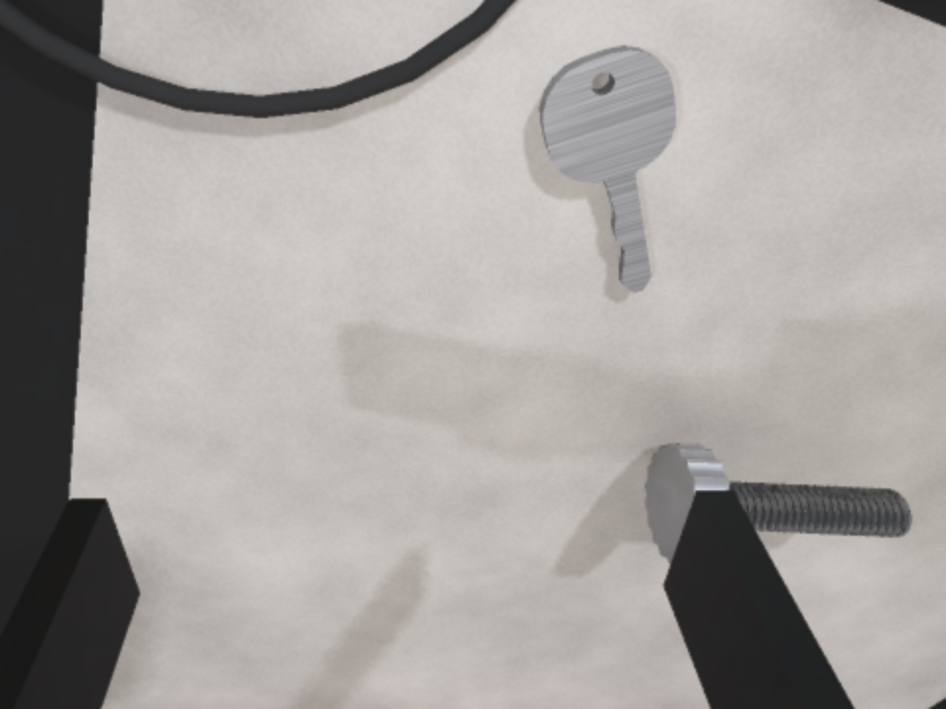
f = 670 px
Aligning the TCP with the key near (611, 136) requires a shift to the right.
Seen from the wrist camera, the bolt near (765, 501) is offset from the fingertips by 0.089 m right.
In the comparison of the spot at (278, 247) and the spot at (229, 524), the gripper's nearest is the spot at (278, 247).
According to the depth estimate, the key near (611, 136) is 0.123 m from the camera.
